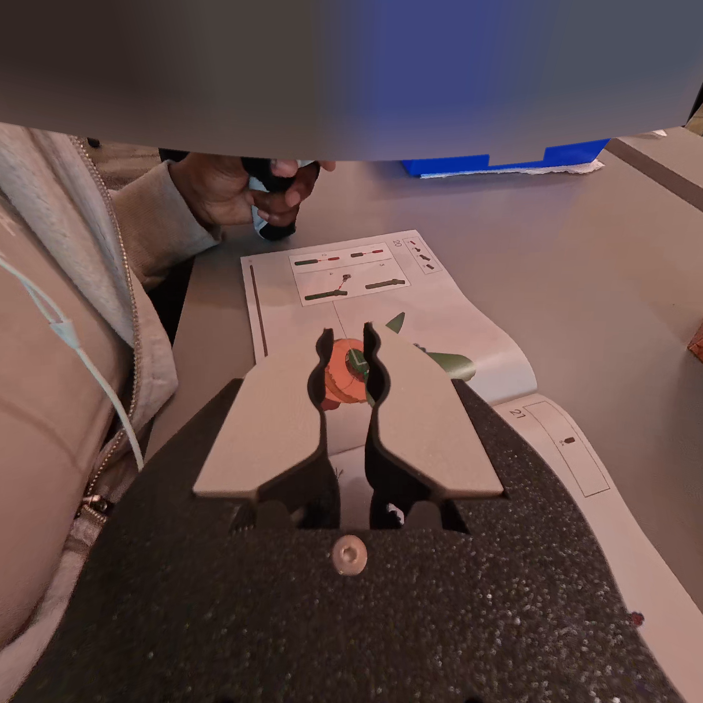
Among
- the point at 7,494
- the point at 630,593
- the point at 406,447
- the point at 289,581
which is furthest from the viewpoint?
the point at 630,593

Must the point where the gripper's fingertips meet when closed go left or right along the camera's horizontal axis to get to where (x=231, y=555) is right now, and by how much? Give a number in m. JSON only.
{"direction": "left", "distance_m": 0.019}

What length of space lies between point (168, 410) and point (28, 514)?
0.240 feet

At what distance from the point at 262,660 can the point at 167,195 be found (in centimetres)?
29.7

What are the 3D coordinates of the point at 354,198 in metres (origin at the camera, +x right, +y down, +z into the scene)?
(0.003, -0.178, 0.343)

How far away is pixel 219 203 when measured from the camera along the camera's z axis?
252 mm

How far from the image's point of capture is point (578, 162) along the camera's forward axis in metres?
0.40

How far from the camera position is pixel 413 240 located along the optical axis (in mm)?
296

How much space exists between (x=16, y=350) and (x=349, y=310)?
184 millimetres

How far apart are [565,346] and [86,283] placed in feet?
1.03

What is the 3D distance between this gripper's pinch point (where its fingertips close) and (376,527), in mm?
101

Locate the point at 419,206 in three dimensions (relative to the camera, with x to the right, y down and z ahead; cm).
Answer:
(7.7, -16.5, 33.6)

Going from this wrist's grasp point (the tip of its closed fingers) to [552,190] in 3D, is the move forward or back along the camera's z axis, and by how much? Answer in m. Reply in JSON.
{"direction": "forward", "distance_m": 0.223}

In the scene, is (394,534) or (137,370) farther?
(137,370)

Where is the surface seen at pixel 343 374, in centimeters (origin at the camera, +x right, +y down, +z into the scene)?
(-0.5, 1.5, 19.4)

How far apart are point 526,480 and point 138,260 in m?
0.32

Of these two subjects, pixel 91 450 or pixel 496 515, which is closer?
pixel 496 515

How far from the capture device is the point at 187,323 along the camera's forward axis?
0.23 metres

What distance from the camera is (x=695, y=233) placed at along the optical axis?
318mm

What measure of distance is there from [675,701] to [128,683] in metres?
0.07

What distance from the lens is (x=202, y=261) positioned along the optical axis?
271 millimetres

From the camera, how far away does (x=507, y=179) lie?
1.249 ft

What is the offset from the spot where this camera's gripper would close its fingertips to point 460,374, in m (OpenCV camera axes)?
(0.072, 0.025, 0.048)

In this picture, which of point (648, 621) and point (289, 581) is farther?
point (648, 621)

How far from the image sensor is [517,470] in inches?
2.64

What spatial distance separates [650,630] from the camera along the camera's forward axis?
0.13 meters

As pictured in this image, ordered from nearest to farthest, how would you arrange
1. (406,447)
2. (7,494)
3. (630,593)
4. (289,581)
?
(289,581) < (406,447) < (7,494) < (630,593)
